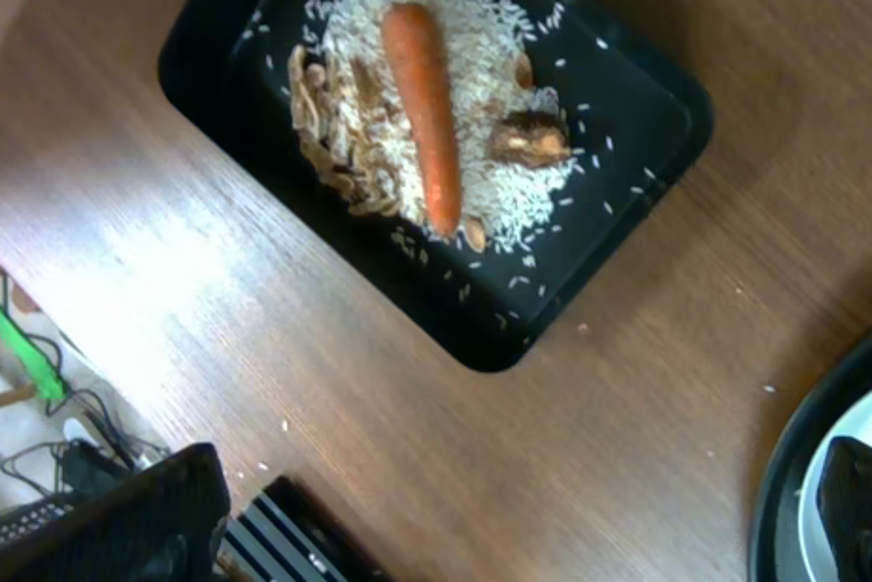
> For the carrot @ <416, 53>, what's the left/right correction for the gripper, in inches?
Left: 2 in
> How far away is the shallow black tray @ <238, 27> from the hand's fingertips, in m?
Approx. 0.37 m
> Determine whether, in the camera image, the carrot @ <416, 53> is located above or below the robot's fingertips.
Above
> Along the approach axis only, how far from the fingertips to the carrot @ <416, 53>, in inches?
Approx. 10 in
